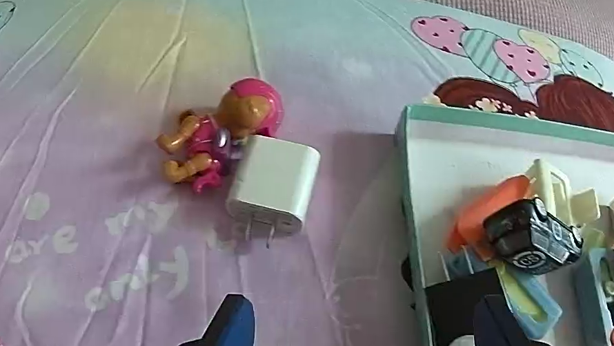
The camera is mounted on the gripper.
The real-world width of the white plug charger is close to 4 centimeters.
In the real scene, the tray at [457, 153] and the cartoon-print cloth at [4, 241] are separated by 30 centimeters, point to point.
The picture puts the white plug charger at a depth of 22 centimeters.
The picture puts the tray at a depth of 29 centimeters.
